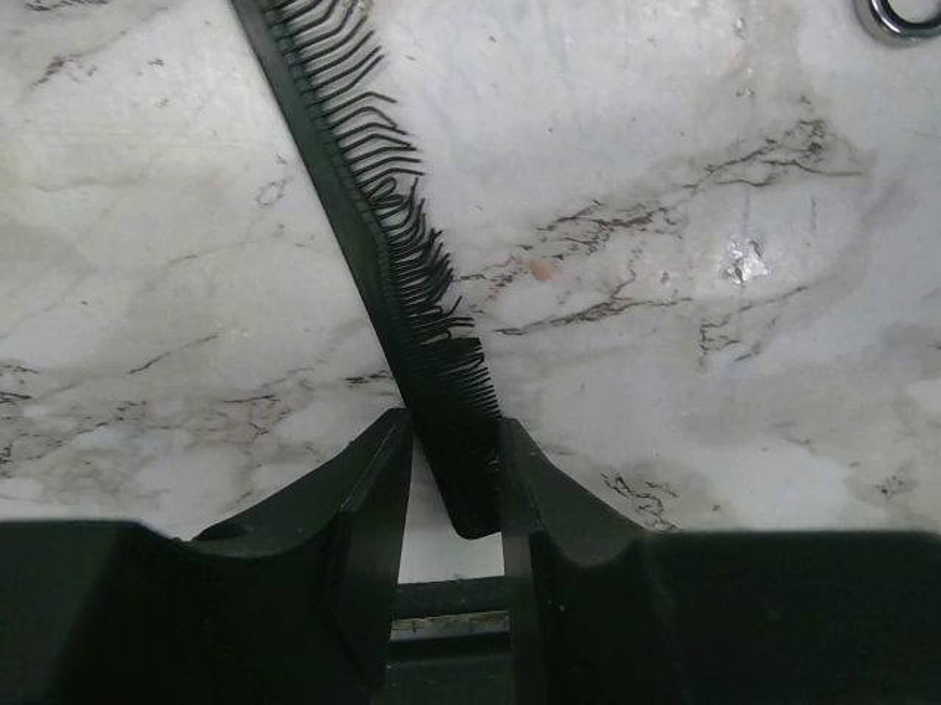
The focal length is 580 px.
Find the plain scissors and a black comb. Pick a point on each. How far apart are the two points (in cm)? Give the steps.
Plain scissors: at (884, 22), depth ≈ 11.8 cm
Black comb: at (315, 47), depth ≈ 12.0 cm
Gap across the image ≈ 11.8 cm
Depth gap = 12.0 - 11.8 = 0.2 cm
Straight-line distance = sqrt(gap across the image^2 + depth gap^2) = sqrt(11.8^2 + 0.2^2) = 11.8 cm
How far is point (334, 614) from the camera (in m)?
0.071
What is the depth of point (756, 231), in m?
0.135
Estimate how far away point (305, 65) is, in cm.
12.1
